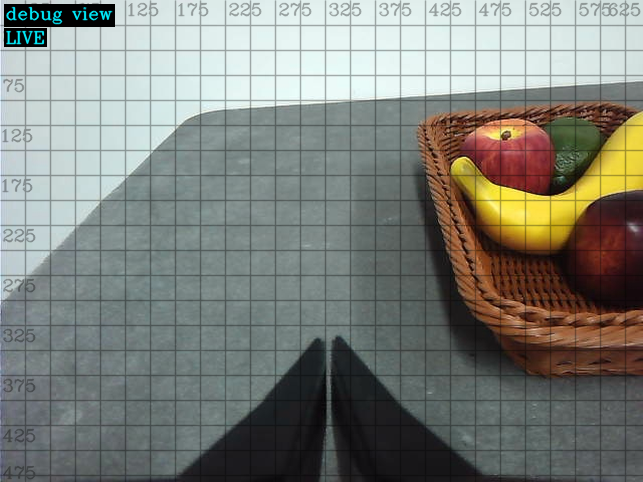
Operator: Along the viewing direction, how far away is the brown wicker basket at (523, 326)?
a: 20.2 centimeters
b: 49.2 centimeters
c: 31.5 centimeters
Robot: a: 20.2 centimeters
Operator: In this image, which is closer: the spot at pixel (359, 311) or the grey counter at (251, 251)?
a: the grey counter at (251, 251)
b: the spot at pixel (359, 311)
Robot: b: the spot at pixel (359, 311)
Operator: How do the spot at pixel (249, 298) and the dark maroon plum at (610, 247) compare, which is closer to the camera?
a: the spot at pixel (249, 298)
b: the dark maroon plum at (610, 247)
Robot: b: the dark maroon plum at (610, 247)
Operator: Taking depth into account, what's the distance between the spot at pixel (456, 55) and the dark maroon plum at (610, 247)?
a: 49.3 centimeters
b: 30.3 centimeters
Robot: a: 49.3 centimeters
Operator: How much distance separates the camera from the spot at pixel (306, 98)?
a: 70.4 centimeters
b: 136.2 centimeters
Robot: a: 70.4 centimeters
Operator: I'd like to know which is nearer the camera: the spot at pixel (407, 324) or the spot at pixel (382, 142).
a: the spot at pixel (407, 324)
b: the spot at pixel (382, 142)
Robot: a: the spot at pixel (407, 324)
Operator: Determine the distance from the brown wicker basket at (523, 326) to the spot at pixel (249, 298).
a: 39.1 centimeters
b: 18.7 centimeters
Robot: b: 18.7 centimeters
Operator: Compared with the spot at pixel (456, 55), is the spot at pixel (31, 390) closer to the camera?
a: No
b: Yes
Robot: b: Yes
